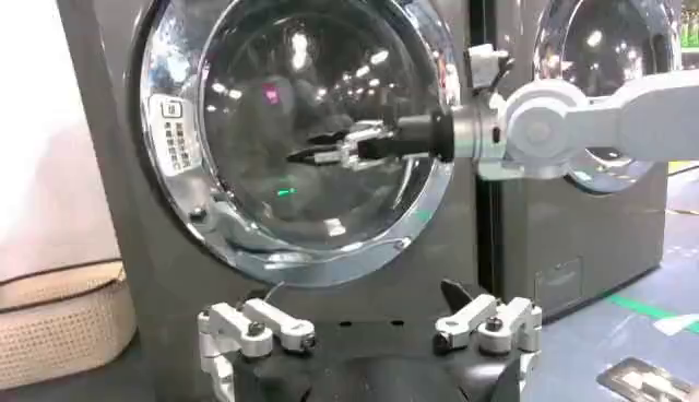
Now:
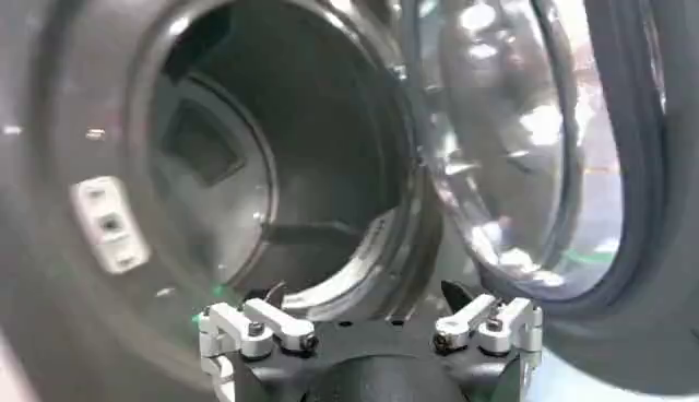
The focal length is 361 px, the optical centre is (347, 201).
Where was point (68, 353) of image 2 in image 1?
[129, 204]
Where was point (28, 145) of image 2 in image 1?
[129, 82]
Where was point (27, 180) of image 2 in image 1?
[125, 102]
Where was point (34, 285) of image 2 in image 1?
[119, 161]
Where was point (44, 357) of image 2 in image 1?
[118, 202]
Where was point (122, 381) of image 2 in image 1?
[153, 232]
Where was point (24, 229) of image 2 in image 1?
[119, 129]
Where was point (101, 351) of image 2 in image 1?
[145, 209]
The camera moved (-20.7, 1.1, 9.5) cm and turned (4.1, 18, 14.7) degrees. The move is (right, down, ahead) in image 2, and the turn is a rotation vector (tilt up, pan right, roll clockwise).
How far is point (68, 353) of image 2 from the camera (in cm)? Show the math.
In image 1: (129, 204)
Lens distortion: small
Corrected for the turn = (129, 204) rotated by (-4.1, -18, -14.7) degrees = (-57, 325)
Disparity in x = -57 - 68 = -125 px
Pixels from centre = -57 - 347 = -404 px
Depth = (focal length · move right - pixels from centre · move ahead) / disparity = (361 · (-20.7) - (-404) · 9.5) / (-125) = (-7472.7 - (-3838)) / (-125) = -3634.7 / (-125) = 29.1 cm
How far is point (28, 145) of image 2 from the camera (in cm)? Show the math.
In image 1: (129, 82)
Lens distortion: small
Corrected for the turn = (129, 82) rotated by (-4.1, -18, -14.7) degrees = (-93, 171)
Disparity in x = -93 - 28 = -121 px
Pixels from centre = -93 - 347 = -440 px
Depth = (focal length · move right - pixels from centre · move ahead) / disparity = (361 · (-20.7) - (-440) · 9.5) / (-121) = (-7472.7 - (-4180)) / (-121) = -3292.7 / (-121) = 27.2 cm
